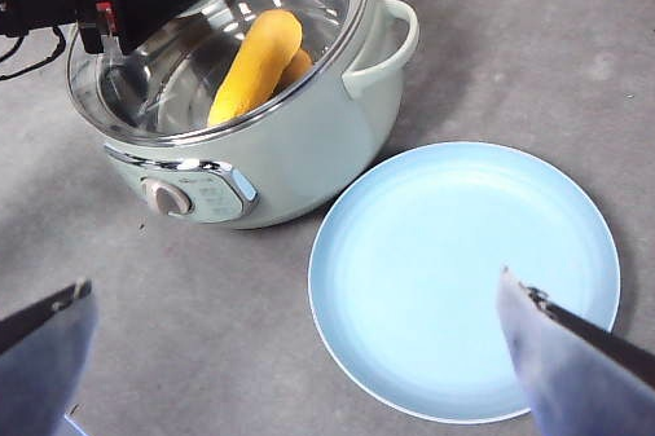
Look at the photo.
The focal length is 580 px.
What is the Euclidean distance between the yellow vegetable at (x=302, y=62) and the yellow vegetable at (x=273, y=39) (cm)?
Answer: Around 3.9 cm, point to point.
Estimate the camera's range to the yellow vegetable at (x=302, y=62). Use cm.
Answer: About 50.7 cm from the camera.
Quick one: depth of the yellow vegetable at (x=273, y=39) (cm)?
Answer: Approximately 47.9 cm.
